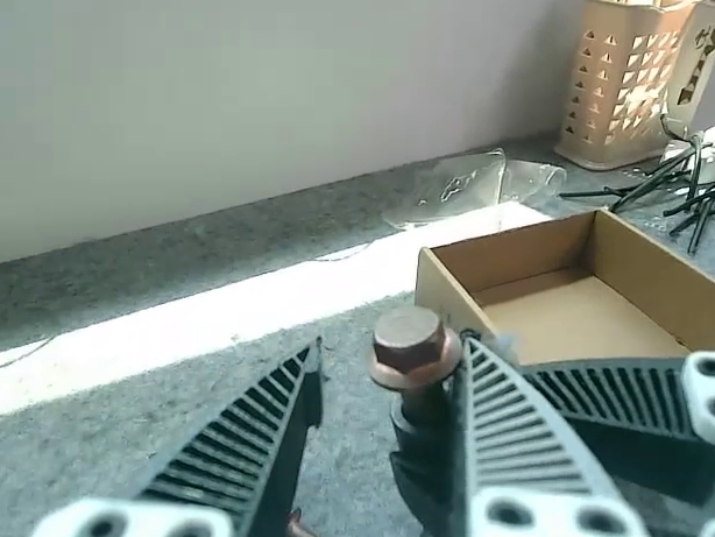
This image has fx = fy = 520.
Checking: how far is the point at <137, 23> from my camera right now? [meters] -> 0.390 m
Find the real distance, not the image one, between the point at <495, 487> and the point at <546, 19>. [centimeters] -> 59.3 cm
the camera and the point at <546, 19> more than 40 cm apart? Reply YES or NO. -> YES
